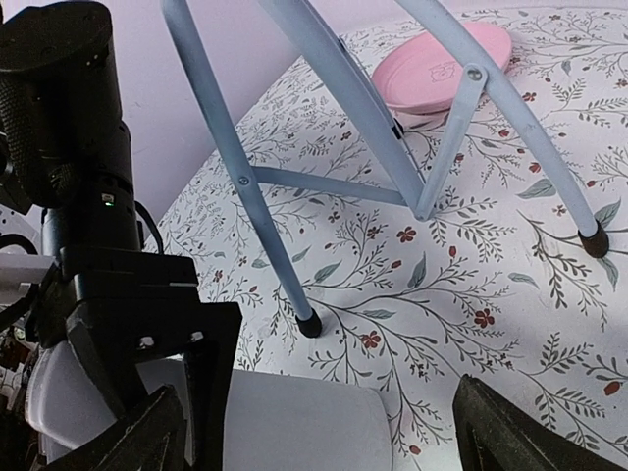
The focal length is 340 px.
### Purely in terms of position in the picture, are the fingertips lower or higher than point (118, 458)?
In the picture, the fingertips appear higher than point (118, 458).

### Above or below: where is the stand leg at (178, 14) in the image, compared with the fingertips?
In the image, the stand leg at (178, 14) is above the fingertips.

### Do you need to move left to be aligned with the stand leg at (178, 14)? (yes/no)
yes

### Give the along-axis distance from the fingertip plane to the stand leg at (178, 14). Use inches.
Estimated 3.7 inches.

